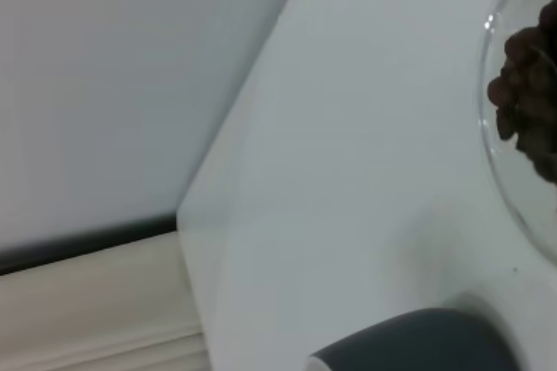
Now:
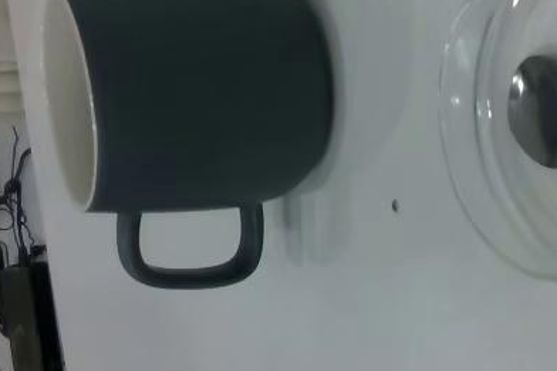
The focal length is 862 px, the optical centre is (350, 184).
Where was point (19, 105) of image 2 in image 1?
[205, 362]
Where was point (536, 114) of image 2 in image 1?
out of view
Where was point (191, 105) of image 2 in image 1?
out of view
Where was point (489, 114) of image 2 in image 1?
out of view
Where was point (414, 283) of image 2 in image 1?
out of view
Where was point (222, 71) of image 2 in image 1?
out of view
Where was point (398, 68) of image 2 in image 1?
out of view
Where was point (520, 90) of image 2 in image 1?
out of view
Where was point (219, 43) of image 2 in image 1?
out of view
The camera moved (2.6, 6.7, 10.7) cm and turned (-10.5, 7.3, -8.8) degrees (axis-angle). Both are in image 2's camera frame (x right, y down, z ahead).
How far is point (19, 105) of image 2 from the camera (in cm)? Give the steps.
In image 1: (205, 362)
Lens distortion: small
Without the rotation = (205, 362) rotated by (10.5, -7.3, 8.8) degrees = (79, 172)
Parallax in y = 172 − 105 = 67 px
Pixels from centre = 172 − 184 = -12 px
Depth = (focal length × move down − pixels from centre × move ahead) / parallax = (862 × 6.7 − (-12) × 10.7) / 67 = (5775.4 − (-128.4)) / 67 = 5903.8 / 67 = 88.1 cm
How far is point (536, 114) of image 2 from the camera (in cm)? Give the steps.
In image 1: out of view, so can't triangulate
Depth by eye ≈ 21.5 cm
